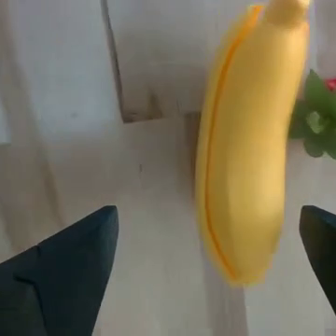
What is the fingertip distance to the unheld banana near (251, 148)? ~2.9 cm
